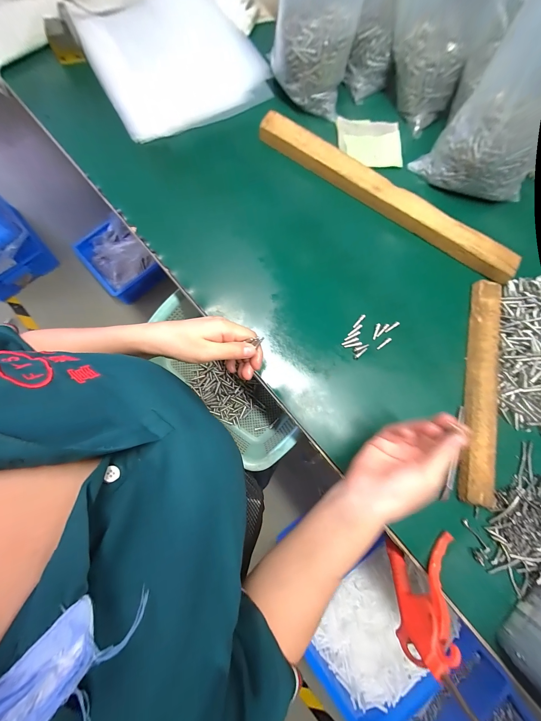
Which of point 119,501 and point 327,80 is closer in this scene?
point 119,501

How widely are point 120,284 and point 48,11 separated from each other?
0.691m

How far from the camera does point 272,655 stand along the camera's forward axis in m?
0.231

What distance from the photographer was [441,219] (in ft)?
1.283

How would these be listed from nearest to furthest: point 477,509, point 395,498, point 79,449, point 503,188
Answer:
point 79,449
point 395,498
point 477,509
point 503,188

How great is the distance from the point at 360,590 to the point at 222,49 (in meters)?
1.162

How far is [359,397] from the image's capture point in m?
0.353

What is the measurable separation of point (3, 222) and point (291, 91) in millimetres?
1022

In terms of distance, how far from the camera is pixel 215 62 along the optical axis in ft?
1.712

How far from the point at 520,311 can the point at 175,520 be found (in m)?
0.494

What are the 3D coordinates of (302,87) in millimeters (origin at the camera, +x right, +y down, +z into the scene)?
(50, -436, 411)

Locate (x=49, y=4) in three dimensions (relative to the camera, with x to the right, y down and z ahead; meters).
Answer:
(-0.340, -0.548, 0.398)

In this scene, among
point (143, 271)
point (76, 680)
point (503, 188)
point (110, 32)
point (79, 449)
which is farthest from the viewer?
point (143, 271)

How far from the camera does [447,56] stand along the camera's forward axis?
37.2cm

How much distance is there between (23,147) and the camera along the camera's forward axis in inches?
50.46

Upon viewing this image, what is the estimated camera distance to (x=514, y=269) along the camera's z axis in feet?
1.210

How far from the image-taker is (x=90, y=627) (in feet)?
0.354

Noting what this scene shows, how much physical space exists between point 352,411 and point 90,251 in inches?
46.91

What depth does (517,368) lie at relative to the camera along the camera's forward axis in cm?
34.0

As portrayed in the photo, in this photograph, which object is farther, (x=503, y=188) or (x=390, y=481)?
(x=503, y=188)

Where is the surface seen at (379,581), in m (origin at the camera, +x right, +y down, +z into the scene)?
(0.253, 0.512, 0.599)

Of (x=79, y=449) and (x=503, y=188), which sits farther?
(x=503, y=188)

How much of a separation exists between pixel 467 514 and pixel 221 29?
879 millimetres
